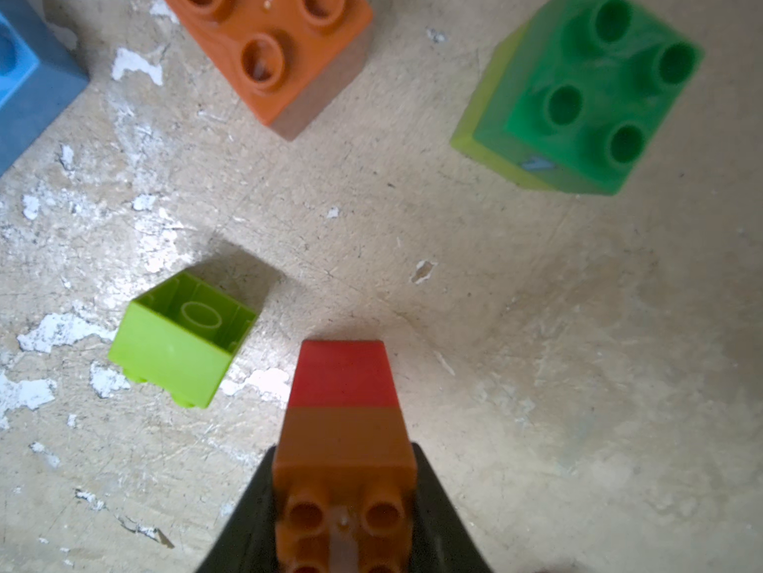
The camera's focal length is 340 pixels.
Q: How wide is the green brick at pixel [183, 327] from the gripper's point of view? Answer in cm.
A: 3.1 cm, roughly.
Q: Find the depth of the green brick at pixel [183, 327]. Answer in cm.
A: I'd say 9.4 cm.
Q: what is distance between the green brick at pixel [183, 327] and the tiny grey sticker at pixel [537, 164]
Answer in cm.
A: Somewhere around 10.2 cm.
